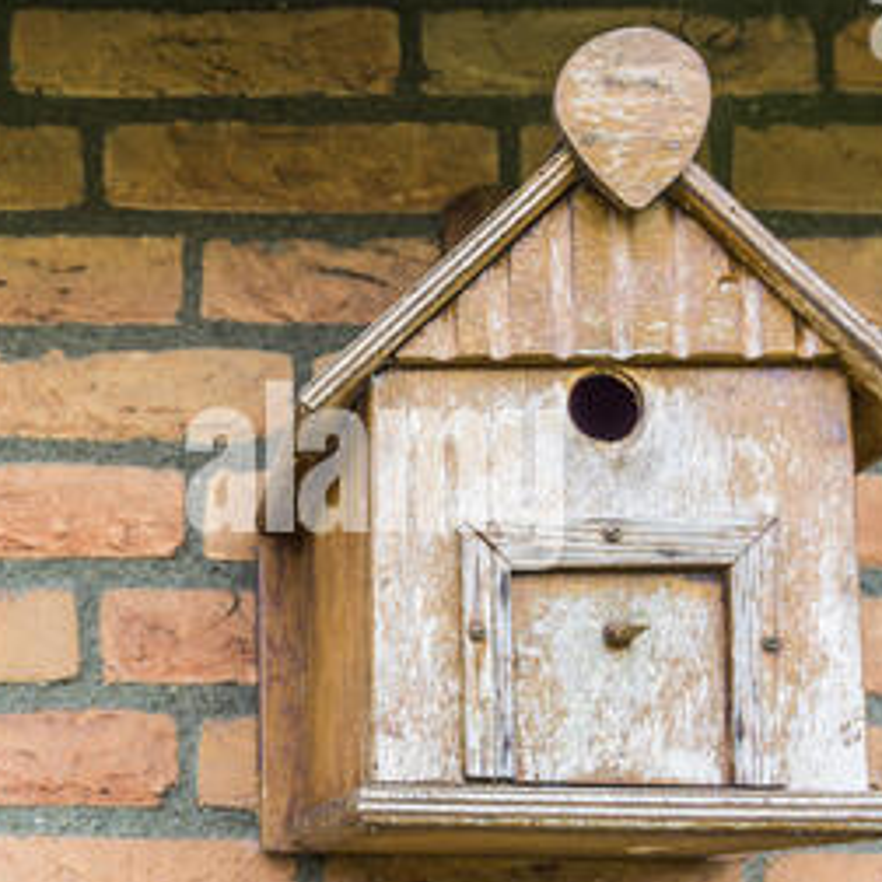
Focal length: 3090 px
- Depth reading at the wooden finial at (635, 110)? (Unit: meters) Leave out the unit.
= 1.36
- In three-dimensional space, how far apart are the peaked roof at (740, 232) and the wooden birdhouse at (589, 519)? (Unit: meters) Leave out the unit.
= 0.14
- Compute the norm of the vector from the wooden finial at (635, 110) to the square wooden panel at (628, 677). (Unit: meters) Leave out the unit.
= 0.25
- What's the 3D distance point (796, 638) to point (789, 505)? (Unit: meters) Leave out the unit.
= 0.06
- Has the square wooden panel at (628, 677) got more than 0.57 metres of space between it and the camera?
= Yes.
- quick q: the peaked roof at (740, 232) farther from cam than point (831, 68)?
= No.
- How far back from the lens is the wooden birdhouse at (589, 519)? (Unit: meters) Leave out the unit.
= 1.36
